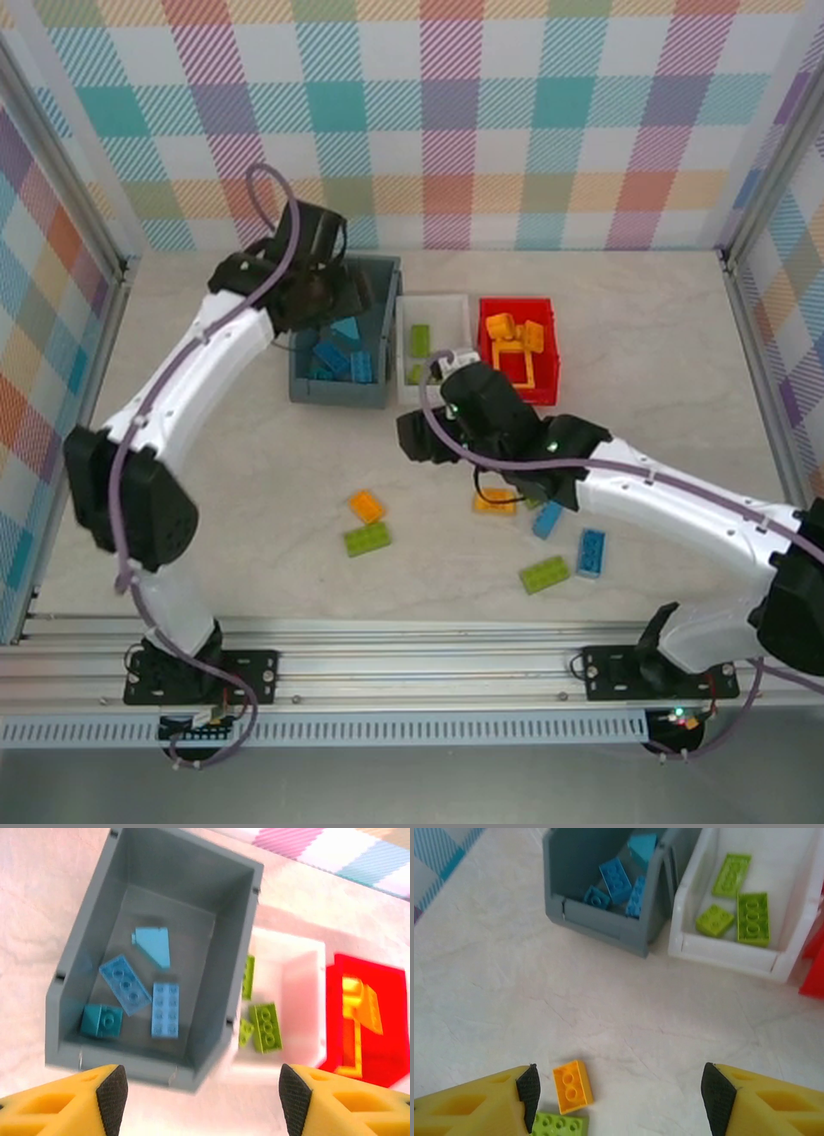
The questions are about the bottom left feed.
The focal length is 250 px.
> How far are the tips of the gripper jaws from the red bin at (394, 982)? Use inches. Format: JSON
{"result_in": 15}
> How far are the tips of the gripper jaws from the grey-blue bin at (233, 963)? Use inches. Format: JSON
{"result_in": 6}
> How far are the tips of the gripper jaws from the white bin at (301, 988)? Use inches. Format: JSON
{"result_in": 11}
